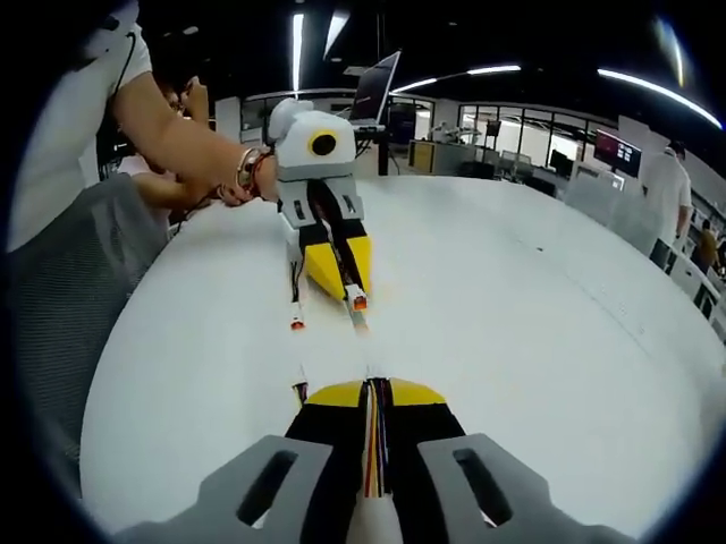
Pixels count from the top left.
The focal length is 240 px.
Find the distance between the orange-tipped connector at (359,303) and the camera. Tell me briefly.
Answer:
Roughly 18.4cm from the viewpoint.
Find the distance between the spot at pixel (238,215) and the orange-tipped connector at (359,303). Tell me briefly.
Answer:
The distance is about 34.9cm.
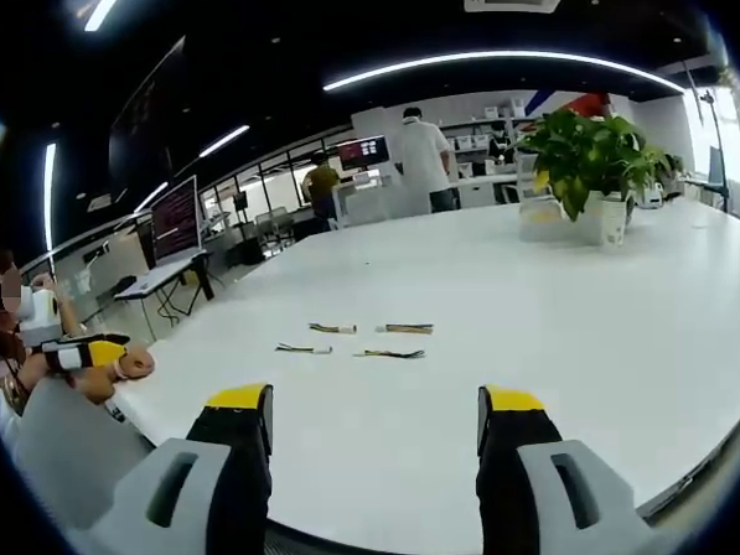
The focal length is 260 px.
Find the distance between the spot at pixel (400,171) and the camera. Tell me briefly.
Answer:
Roughly 256.7cm from the viewpoint.
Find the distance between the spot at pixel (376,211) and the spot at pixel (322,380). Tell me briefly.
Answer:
The distance is about 111.1cm.
